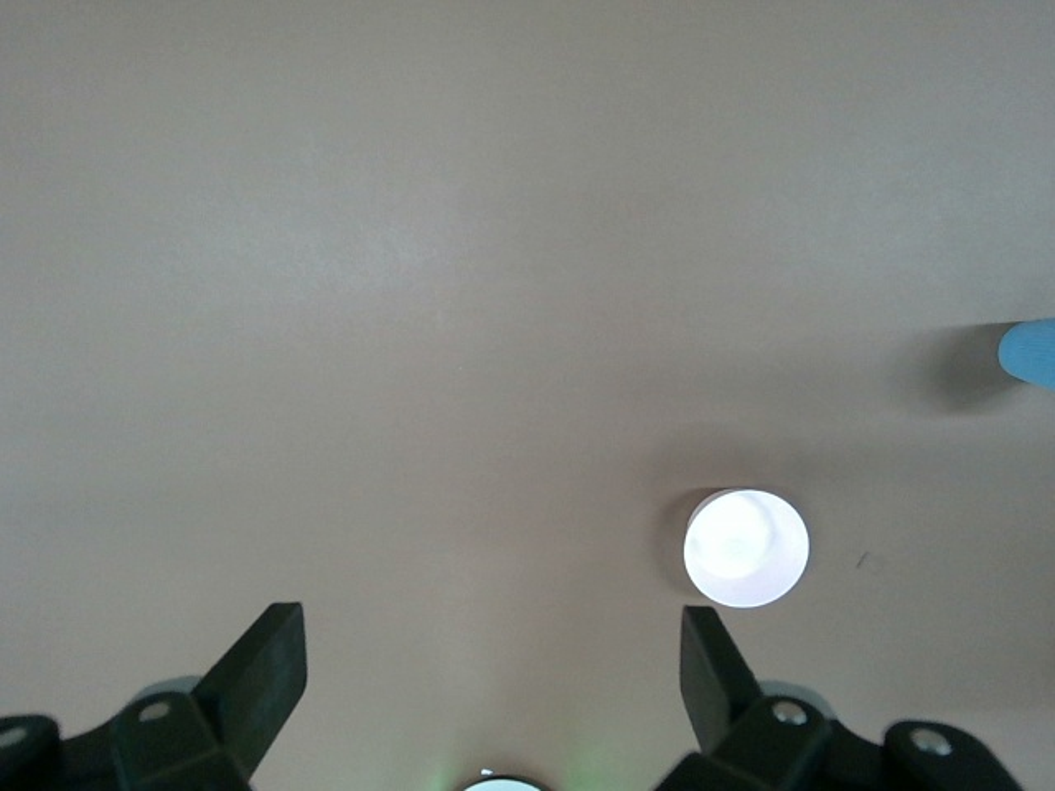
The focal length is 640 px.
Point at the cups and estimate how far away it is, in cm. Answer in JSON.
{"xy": [1031, 353], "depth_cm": 55.4}
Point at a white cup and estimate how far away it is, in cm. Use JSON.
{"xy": [745, 549], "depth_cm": 64.9}
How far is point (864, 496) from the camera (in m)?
0.639
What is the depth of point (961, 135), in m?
0.580
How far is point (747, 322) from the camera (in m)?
0.616
